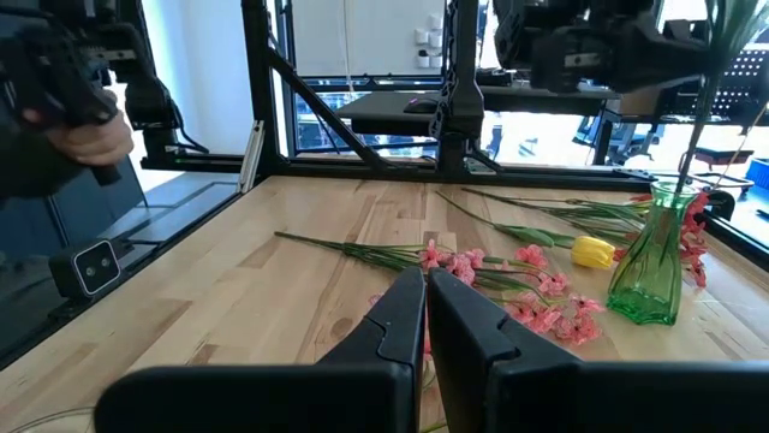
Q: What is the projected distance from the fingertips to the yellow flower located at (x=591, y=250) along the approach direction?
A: 317 millimeters
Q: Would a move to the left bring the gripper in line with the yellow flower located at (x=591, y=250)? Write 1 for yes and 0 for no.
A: 0
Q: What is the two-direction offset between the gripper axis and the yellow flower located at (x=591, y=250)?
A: right: 221 millimeters and down: 139 millimeters
